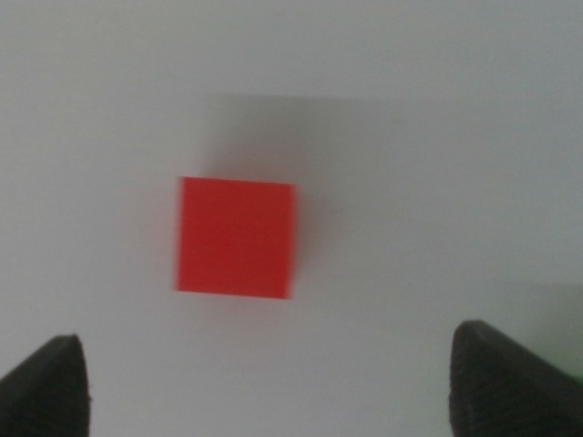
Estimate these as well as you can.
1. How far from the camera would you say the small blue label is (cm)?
There isn't a small blue label in this view.
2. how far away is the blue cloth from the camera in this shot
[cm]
This photo doesn't show any blue cloth.
3. Is a red cube visible?
Yep.
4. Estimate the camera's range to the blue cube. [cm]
I can't find the blue cube in this picture.
5. Work out how far the spot at pixel (350,106) is from the spot at pixel (9,31). [cm]
About 18.0 centimetres, straight-line.
